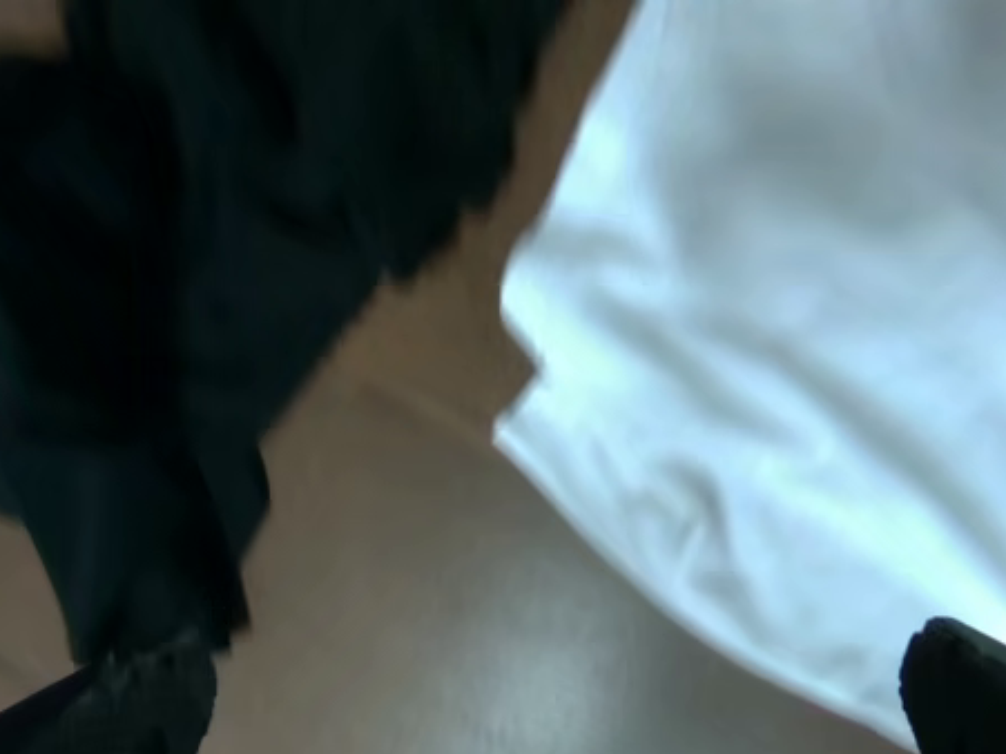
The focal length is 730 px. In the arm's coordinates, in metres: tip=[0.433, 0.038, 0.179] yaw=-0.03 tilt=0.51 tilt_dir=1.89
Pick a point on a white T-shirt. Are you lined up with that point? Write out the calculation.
White T-shirt: pixel (884, 300)
Where the gripper would land: (648, 503)
Gap right in the image ≈ 0.084 m
Gap up in the image ≈ 0.076 m
Image right, in the arm's axes = (cos(yaw), sin(yaw)) = (cos(-0.03), sin(-0.03)) = (1.000, -0.030)
Image up, in the arm's axes = (-sin(yaw), cos(yaw)) = (0.030, 1.000)
Move = gap right × image right + gap up × image up = 0.084 × (1.000, -0.030) + 0.076 × (0.030, 1.000) = (0.086, 0.073) m
Target = tip + move = (0.433, 0.038) + (0.086, 0.073) = (0.519, 0.111) m
Length of the move = √(0.086² + 0.073²) = 0.113 m
Lined up (within 0.02 m)? 0.113 ≥ 0.02, so no
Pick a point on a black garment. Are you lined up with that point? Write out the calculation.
Black garment: pixel (121, 248)
Where the gripper would land: (648, 503)
Gap right in the image ≈ -0.190 m
Gap up in the image ≈ 0.092 m
Image right, in the arm's axes = (cos(yaw), sin(yaw)) = (cos(-0.03), sin(-0.03)) = (1.000, -0.030)
Image up, in the arm's axes = (-sin(yaw), cos(yaw)) = (0.030, 1.000)
Move = gap right × image right + gap up × image up = -0.190 × (1.000, -0.030) + 0.092 × (0.030, 1.000) = (-0.187, 0.098) m
Target = tip + move = (0.433, 0.038) + (-0.187, 0.098) = (0.246, 0.136) m
Length of the move = √((-0.187)² + 0.098²) = 0.211 m
Lined up (within 0.02 m)? 0.211 ≥ 0.02, so no
